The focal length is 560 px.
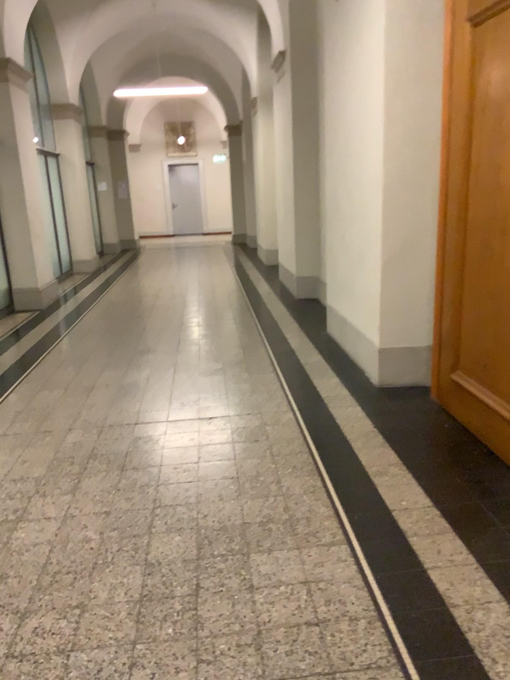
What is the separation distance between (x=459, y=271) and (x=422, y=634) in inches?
78.5

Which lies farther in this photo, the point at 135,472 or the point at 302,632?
the point at 135,472

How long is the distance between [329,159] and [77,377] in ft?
8.86

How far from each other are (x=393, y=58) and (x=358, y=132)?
2.08 feet

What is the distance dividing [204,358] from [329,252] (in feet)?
4.72

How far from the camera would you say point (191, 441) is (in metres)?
3.22

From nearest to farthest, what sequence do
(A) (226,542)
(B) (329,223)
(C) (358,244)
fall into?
(A) (226,542)
(C) (358,244)
(B) (329,223)

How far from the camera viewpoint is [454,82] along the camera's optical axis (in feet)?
10.5

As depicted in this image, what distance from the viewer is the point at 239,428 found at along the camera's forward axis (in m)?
3.38

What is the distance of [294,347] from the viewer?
4809 mm

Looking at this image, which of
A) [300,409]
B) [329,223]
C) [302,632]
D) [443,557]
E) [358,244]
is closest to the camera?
[302,632]

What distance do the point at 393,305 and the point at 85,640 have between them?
9.06 feet

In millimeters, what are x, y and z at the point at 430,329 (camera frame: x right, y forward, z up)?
(1211, 3848, 22)

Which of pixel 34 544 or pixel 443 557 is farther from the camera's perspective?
pixel 34 544

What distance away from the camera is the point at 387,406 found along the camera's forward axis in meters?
3.62

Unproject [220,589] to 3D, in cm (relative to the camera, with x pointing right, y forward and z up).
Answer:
(-12, 202, -93)

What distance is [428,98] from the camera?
11.1 ft

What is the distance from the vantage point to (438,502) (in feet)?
8.18

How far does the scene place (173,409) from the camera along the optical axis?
3688mm

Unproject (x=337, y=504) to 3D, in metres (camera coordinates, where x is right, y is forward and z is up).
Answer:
(0.37, 2.51, -0.77)

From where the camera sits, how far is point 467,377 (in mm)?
3193

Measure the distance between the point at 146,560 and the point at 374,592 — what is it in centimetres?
88

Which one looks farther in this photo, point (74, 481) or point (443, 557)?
point (74, 481)
